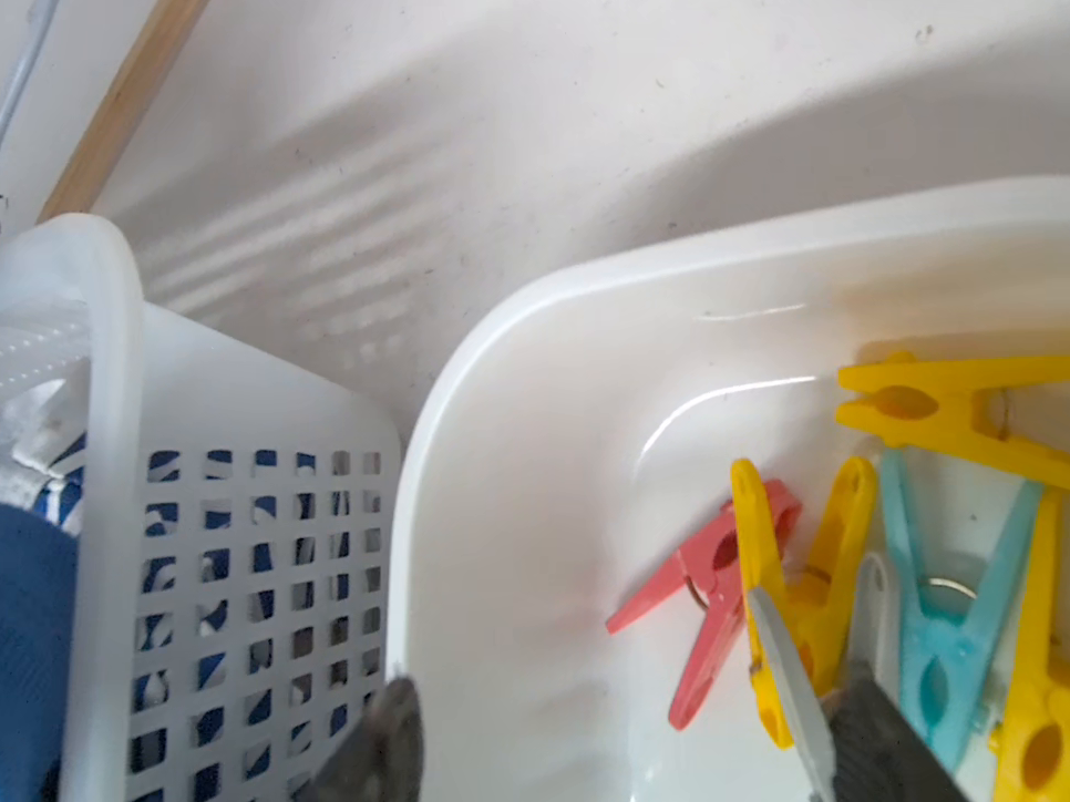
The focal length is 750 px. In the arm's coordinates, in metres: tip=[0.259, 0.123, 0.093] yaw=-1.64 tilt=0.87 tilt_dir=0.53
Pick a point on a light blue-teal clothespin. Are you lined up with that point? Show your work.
Light blue-teal clothespin: at (955, 643)
Spot straight below the gripper: (771, 648)
Offset right in the picture ≈ 0.026 m
Offset up in the picture ≈ 0.000 m
Picture right, in the arm's axes = (cos(yaw), sin(yaw)) = (cos(-1.64), sin(-1.64)) = (-0.069, -0.998)
Picture up, in the arm's axes = (-sin(yaw), cos(yaw)) = (0.998, -0.069)
Move = offset right × picture right + offset up × picture up = 0.026 × (-0.069, -0.998) + 0.000 × (0.998, -0.069) = (-0.002, -0.026) m
Target = tip + move = (0.259, 0.123) + (-0.002, -0.026) = (0.257, 0.097) m
Length of the move = √((-0.002)² + (-0.026)²) = 0.026 m
Lined up (within 0.02 m)? 0.026 ≥ 0.02, so no
